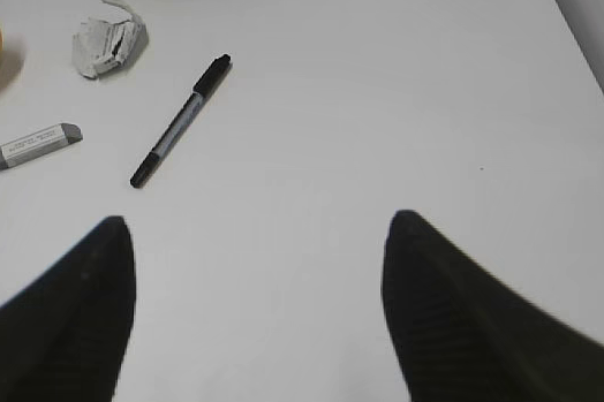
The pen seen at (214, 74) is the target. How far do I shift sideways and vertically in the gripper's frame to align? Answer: Aligning the claw with the pen seen at (214, 74) in the tool frame takes 1.2 in left and 2.6 in down.
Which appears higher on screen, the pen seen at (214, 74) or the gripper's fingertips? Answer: The pen seen at (214, 74) is higher in the 2D image.
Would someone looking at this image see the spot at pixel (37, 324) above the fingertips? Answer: No.
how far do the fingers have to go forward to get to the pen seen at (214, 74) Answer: About 13.1 in, forward only.
